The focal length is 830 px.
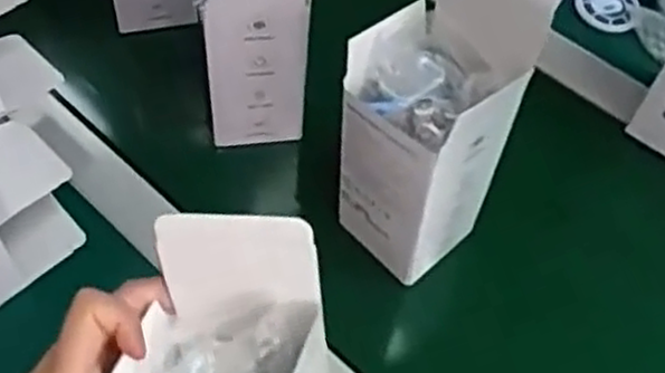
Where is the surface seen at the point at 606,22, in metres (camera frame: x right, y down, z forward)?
(0.240, -0.146, 0.733)

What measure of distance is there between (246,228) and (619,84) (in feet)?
1.484

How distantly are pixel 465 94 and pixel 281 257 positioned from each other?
0.587 feet

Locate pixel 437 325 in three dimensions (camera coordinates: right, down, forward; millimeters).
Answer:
(93, 123, 780)

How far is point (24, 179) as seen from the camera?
0.536 metres

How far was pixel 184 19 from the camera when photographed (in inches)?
27.96

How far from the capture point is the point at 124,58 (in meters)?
0.793

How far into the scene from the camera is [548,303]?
0.758 metres

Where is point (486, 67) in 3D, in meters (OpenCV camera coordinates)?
(0.087, -0.068, 0.471)

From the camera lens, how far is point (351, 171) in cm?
57.0

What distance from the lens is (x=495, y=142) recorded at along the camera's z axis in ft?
1.702

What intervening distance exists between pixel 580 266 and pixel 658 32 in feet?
0.691

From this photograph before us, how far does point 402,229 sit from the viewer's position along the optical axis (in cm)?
55.4

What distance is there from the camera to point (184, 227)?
35.2cm

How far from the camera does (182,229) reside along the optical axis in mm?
353
